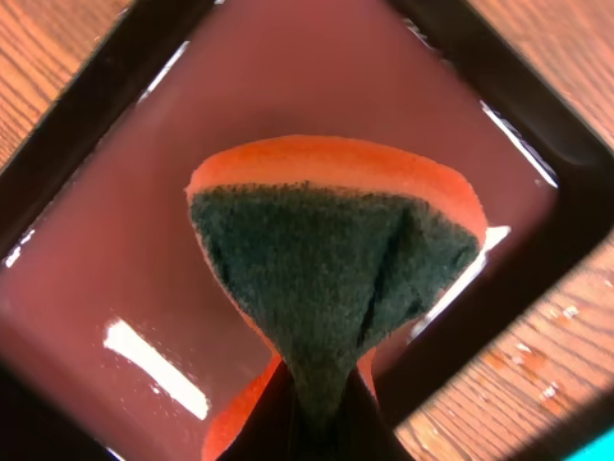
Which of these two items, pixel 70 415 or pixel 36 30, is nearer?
pixel 36 30

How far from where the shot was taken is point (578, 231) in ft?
0.537

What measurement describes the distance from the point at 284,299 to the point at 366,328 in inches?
0.60

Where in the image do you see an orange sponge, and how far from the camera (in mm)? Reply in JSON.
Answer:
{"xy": [328, 268], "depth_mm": 68}

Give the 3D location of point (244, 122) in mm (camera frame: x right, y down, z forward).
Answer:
(-28, -49, 191)

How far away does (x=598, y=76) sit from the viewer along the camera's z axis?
18.0cm

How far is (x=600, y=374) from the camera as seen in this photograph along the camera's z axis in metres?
0.202

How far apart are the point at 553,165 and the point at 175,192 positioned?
0.570 feet

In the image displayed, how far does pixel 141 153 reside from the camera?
196mm

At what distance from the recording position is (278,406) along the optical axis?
0.069 metres

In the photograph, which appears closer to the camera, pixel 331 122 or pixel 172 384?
pixel 331 122

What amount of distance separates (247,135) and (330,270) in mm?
137

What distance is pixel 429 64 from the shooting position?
7.11 inches

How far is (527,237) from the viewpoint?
18.8 cm

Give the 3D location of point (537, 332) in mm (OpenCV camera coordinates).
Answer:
(114, 50, 201)

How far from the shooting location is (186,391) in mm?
216

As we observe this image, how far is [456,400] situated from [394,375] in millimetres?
42
